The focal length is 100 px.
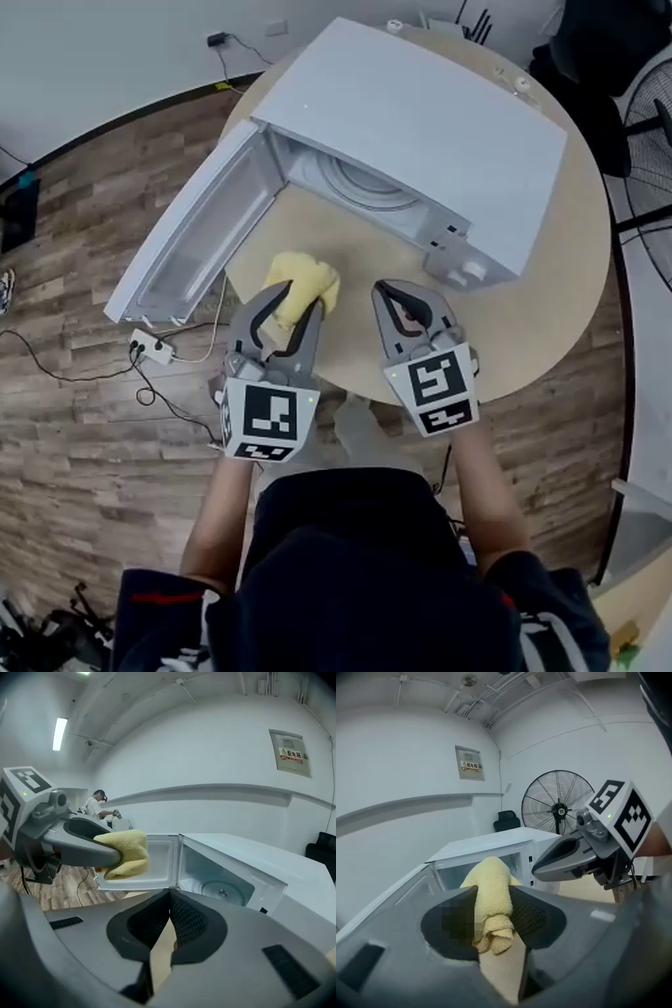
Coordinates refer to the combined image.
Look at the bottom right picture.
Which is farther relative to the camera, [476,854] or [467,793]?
[467,793]

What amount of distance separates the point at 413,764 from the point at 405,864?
1089 millimetres

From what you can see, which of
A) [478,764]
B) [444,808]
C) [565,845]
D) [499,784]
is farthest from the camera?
[499,784]

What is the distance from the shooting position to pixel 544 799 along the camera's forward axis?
91.1cm

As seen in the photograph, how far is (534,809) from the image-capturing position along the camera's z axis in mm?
984

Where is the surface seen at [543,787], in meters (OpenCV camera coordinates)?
(0.386, -0.501, 0.860)

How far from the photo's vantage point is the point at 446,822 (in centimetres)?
111.9

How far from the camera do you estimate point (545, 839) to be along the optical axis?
0.291 m

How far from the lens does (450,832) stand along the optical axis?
3.816 feet

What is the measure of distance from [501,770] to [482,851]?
1.902 metres

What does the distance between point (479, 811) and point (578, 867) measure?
146.6 centimetres

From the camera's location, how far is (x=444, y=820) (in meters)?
1.089

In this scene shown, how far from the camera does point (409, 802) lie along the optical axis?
2.486 feet

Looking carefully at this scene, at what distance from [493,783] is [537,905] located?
1.791 m

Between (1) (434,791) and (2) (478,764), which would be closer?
(1) (434,791)

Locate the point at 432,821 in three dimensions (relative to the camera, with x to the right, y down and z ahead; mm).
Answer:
(-832, -222, 985)

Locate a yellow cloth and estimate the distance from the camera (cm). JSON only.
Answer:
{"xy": [492, 894], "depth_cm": 8.2}

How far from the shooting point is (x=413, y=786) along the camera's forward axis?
69.1 cm
